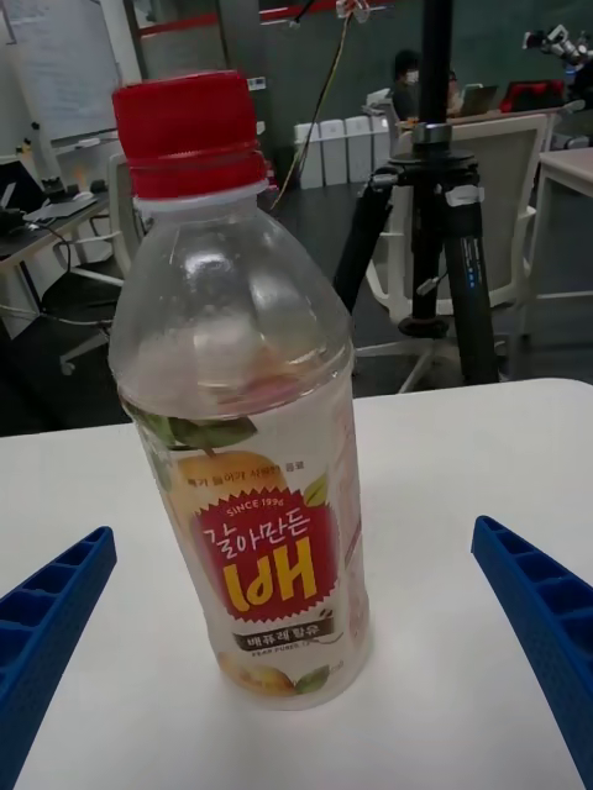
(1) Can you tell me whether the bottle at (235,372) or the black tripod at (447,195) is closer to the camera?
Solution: The bottle
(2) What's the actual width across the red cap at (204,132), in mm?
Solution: ~29 millimetres
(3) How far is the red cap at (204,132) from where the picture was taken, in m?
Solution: ~0.099 metres
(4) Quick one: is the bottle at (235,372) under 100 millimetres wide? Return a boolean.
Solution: True
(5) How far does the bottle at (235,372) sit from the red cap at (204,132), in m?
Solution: ~0.051 metres
